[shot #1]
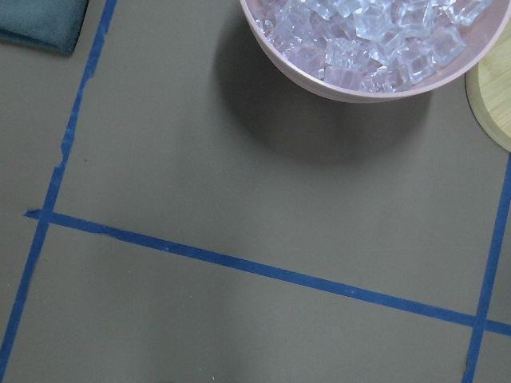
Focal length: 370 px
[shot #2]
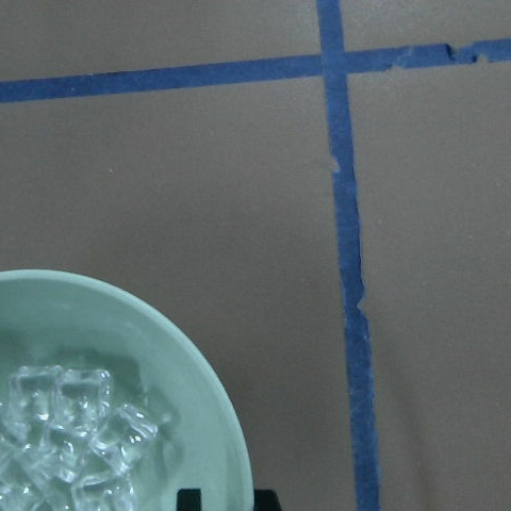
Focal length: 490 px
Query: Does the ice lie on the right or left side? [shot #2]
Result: left
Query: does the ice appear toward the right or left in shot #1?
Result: right
